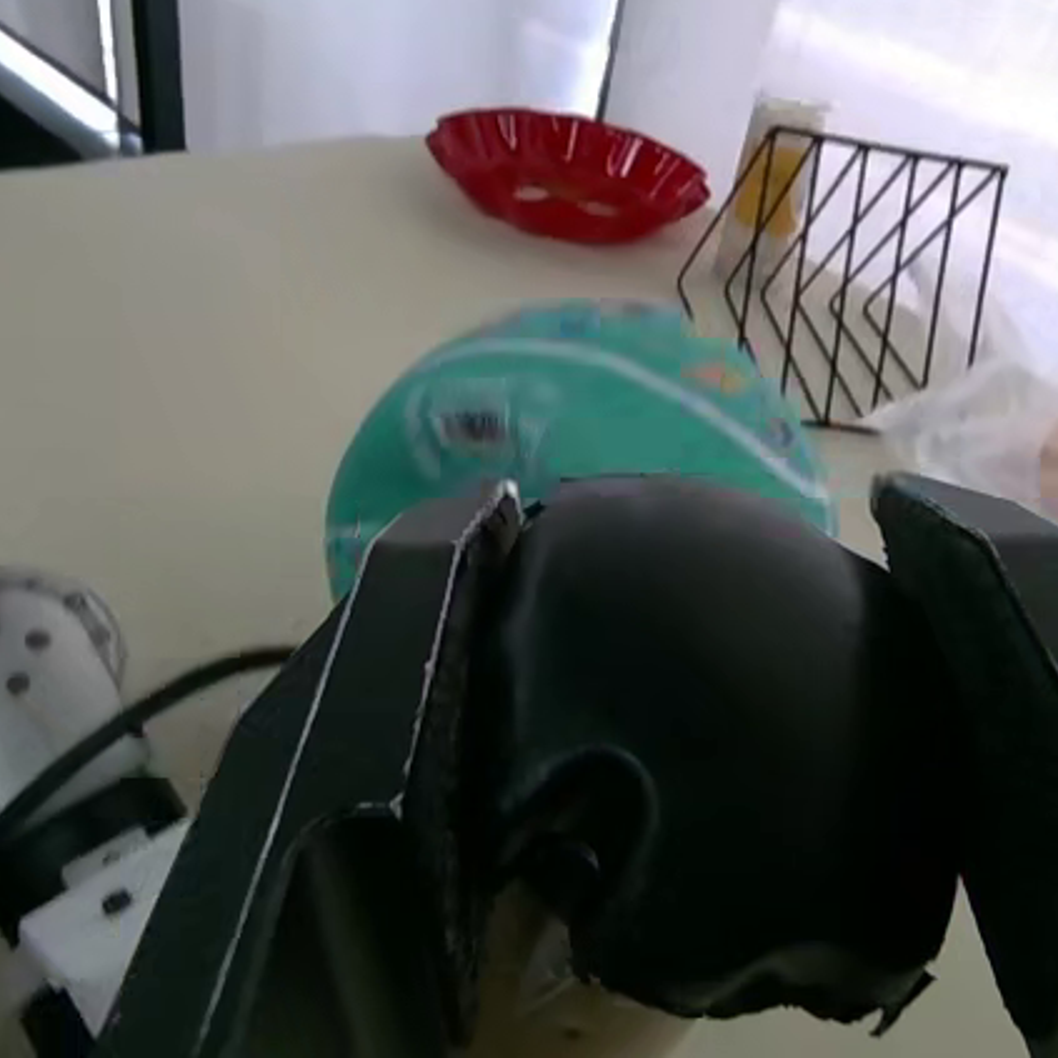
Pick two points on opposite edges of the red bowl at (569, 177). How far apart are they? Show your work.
Real size ≈ 22.8 cm
Opposite edges: (431, 150), (703, 204)
Size in pixels = √((703 - 431)² + (204 - 150)²) = 277 px
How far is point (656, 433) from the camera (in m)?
0.274
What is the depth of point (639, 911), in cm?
6.2
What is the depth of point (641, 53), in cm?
105.1
